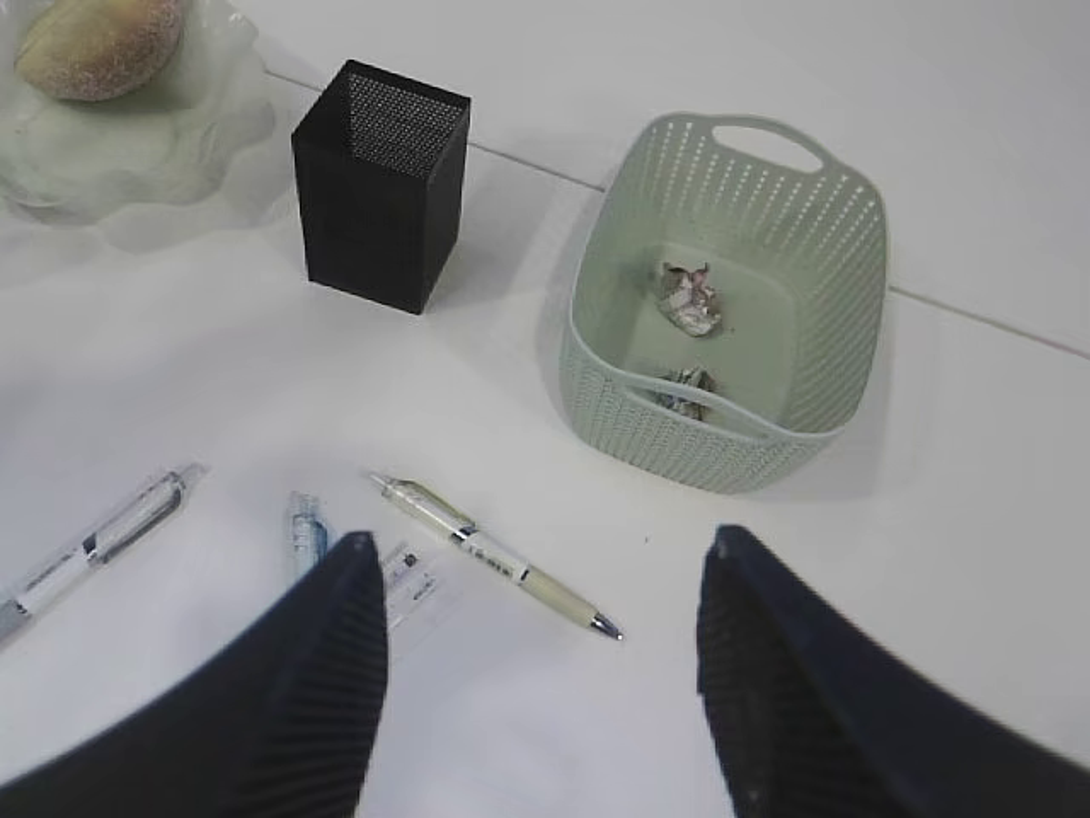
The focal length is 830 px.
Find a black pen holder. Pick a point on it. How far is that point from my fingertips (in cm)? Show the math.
Where the fingertips would meet: pixel (538, 551), depth ~ 12.1 cm
Black pen holder: pixel (380, 144), depth ~ 49.5 cm
Ahead = object depth - fingertip depth = 49.5 - 12.1 = 37.4 cm
Right of the fingertips ~ -9.7 cm
Down from the fingertips ~ -16.2 cm
Straight-line distance = sqrt(ahead**2 + right**2 + down**2) = sqrt(37.4**2 + (-9.7)**2 + (-16.2)**2) = 41.9 cm
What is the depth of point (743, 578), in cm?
9.9
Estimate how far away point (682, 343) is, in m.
0.51
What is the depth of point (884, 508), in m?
0.47
